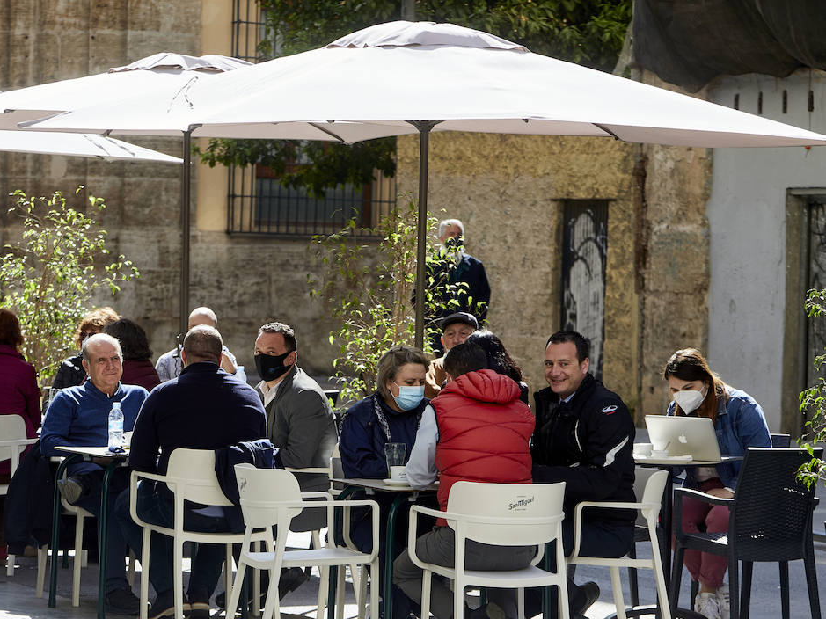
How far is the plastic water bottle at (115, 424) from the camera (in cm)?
1810.9
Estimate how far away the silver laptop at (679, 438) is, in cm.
1782.8
